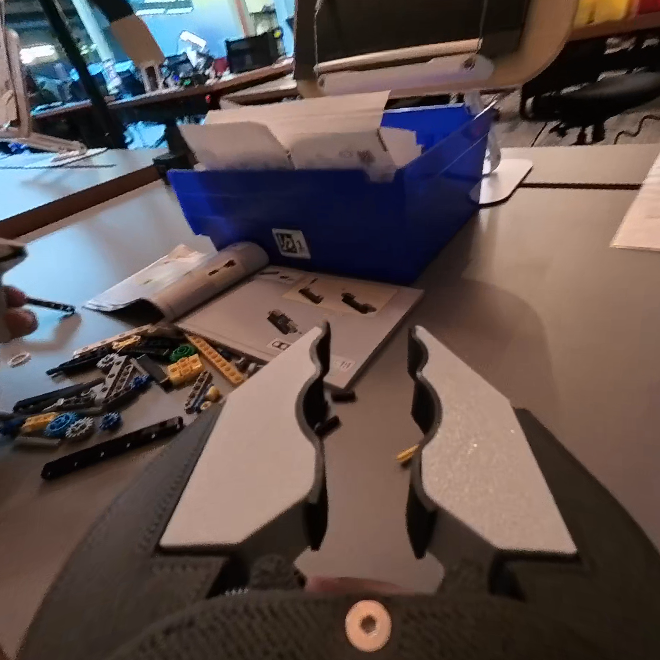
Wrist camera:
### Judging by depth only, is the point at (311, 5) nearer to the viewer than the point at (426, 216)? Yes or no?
no

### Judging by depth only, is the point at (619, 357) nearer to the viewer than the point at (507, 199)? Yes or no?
yes

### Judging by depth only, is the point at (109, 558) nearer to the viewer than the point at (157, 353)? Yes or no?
yes

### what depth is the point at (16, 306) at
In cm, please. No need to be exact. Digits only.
27

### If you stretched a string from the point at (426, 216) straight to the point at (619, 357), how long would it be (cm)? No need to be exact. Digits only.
19

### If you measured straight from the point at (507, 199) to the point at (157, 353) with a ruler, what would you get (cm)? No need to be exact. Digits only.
42

